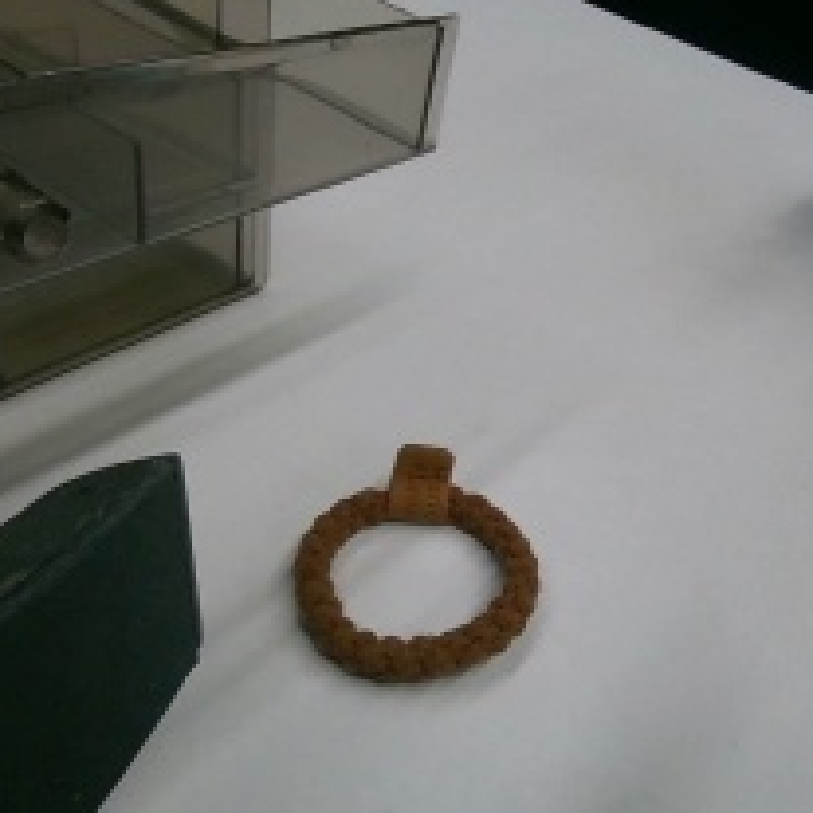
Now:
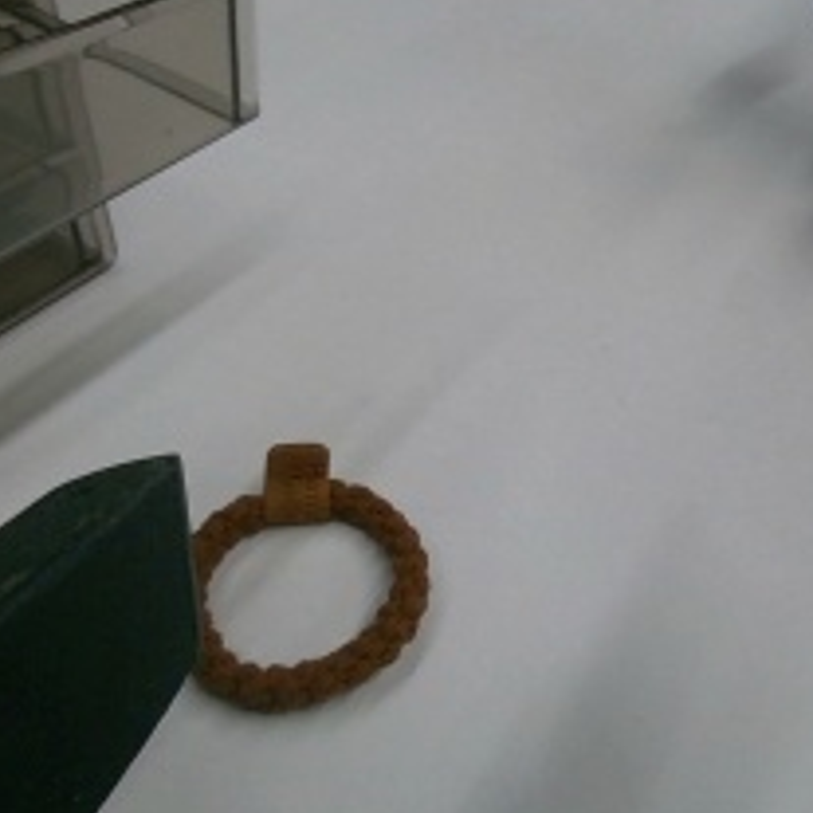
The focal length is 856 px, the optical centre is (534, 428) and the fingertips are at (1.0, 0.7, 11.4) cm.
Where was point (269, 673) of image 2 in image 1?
[385, 642]
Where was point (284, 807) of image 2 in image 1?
[390, 770]
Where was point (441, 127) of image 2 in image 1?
[560, 216]
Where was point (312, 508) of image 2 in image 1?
[431, 508]
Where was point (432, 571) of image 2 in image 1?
[542, 575]
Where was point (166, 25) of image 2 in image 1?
[369, 59]
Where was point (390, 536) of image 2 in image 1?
[504, 540]
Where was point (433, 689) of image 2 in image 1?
[536, 683]
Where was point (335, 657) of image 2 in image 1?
[450, 637]
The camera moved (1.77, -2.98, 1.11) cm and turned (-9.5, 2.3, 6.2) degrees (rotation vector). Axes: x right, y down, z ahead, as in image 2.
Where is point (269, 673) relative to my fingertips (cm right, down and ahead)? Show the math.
Match in image 1: (385, 642)
Lens distortion: small
With the camera's turn undone = (385, 642) rotated by (9.5, -2.3, -6.2) degrees = (370, 513)
Shift in y = 513 − 673 = -160 px
Pixels from centre = 513 − 428 = 85 px
Depth = (focal length × move down − pixels from centre × move ahead) / shift = (856 × (-2.98) − 85 × 1.11) / (-160) = (-2550.88 − 94.35) / (-160) = -2645.23 / (-160) = 16.5 cm
Right of the camera = (x − centre x) × depth / focal length = (269 − 534) × 16.5 / 856 = -5.1 cm
Down from the camera = (y − centre y) × depth / focal length = (673 − 428) × 16.5 / 856 = 4.7 cm
Offset = (right, down, depth) − fingertips = (-5.1, 4.7, 16.5) − (1.0, 0.7, 11.4) = (-6.1, 4.0, 5.1) cm
Between the fingers? no
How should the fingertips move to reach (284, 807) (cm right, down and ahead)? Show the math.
Match in image 1: (390, 770)
Lens distortion: small
With the camera's turn undone = (390, 770) rotated by (9.5, -2.3, -6.2) degrees = (391, 631)
Shift in y = 631 − 807 = -176 px
Pixels from centre = 631 − 428 = 203 px
Depth = (focal length × move down − pixels from centre × move ahead) / shift = (856 × (-2.98) − 203 × 1.11) / (-176) = (-2550.88 − 225.33) / (-176) = -2776.21 / (-176) = 15.8 cm
Right of the camera = (x − centre x) × depth / focal length = (284 − 534) × 15.8 / 856 = -4.6 cm
Down from the camera = (y − centre y) × depth / focal length = (807 − 428) × 15.8 / 856 = 7.0 cm
Offset = (right, down, depth) − fingertips = (-4.6, 7.0, 15.8) − (1.0, 0.7, 11.4) = (-5.6, 6.3, 4.4) cm
Between the fingers? no
